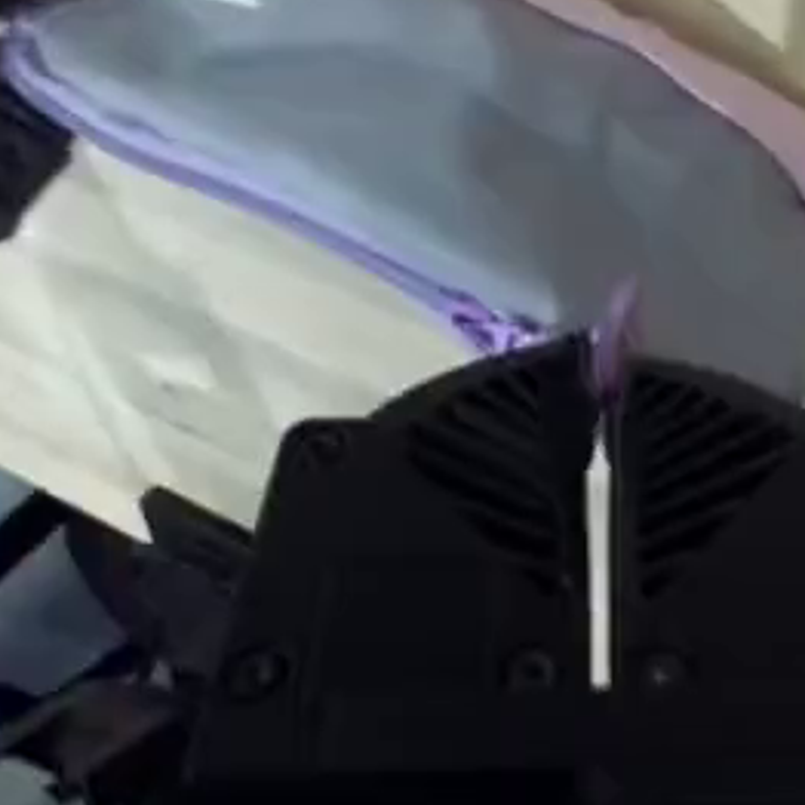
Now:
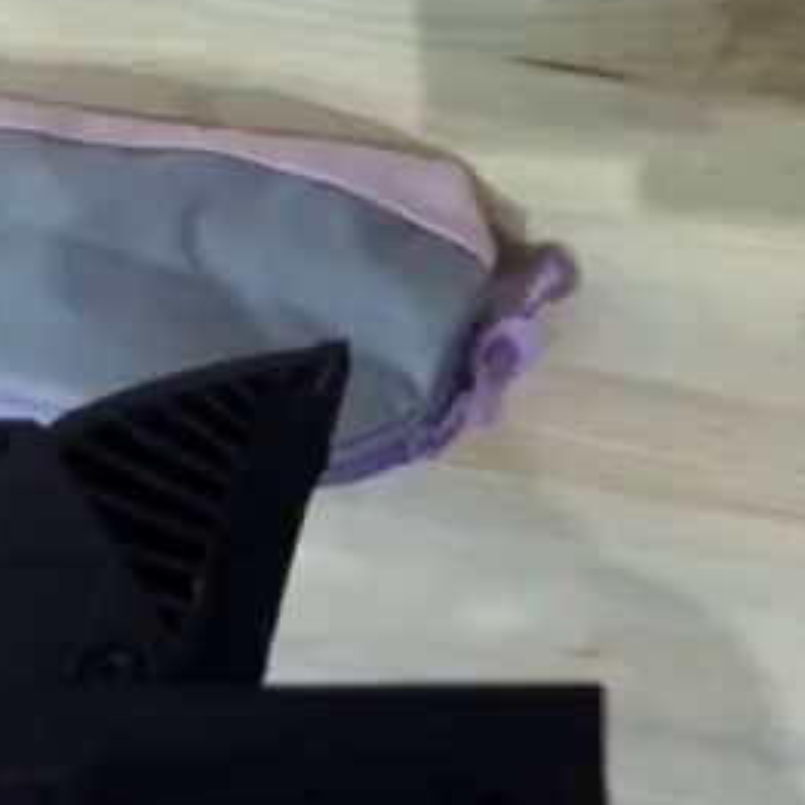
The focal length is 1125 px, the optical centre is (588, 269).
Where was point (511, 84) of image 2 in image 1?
out of view
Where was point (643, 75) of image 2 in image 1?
out of view
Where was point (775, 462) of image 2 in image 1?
out of view
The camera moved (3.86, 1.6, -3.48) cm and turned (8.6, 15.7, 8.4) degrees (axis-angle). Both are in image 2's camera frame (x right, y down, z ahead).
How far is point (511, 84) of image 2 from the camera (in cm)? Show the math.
Same point in image 1: out of view, so can't triangulate
Depth ≈ 28.6 cm
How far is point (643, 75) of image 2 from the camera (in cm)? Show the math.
Same point in image 1: out of view, so can't triangulate
Depth ≈ 27.9 cm
